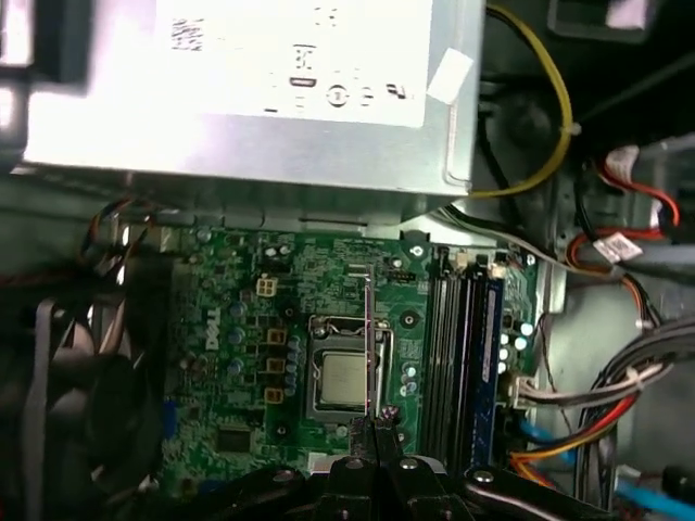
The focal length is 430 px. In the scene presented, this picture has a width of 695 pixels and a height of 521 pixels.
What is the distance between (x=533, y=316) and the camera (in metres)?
0.278

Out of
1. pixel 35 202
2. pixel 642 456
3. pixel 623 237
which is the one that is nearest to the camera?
pixel 35 202

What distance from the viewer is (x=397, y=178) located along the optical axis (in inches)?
4.97

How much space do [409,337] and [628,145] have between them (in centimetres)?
15.6

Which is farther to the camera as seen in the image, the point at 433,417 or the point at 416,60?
the point at 433,417

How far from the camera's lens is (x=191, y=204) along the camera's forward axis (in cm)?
22.1

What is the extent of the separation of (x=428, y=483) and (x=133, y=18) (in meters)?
0.147

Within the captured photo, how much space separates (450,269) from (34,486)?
0.217m

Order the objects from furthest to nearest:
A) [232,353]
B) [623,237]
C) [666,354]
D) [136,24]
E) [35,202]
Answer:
1. [232,353]
2. [666,354]
3. [623,237]
4. [35,202]
5. [136,24]

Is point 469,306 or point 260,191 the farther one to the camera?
point 469,306

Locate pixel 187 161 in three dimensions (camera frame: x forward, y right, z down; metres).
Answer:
(0.124, -0.046, -0.030)

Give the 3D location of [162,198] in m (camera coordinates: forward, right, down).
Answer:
(0.197, -0.085, -0.031)

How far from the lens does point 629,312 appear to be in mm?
291

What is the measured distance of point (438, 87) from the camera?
4.94 inches

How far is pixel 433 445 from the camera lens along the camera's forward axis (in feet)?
0.891

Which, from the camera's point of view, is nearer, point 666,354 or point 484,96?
point 666,354

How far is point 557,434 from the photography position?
0.928ft

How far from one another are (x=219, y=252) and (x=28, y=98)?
0.490 ft

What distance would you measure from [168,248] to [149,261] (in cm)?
2.5

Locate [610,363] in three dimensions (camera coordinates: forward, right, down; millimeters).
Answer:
(232, 144, 53)

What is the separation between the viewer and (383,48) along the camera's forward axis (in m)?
0.125

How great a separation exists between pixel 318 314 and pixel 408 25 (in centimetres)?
17.8

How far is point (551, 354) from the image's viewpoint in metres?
0.288
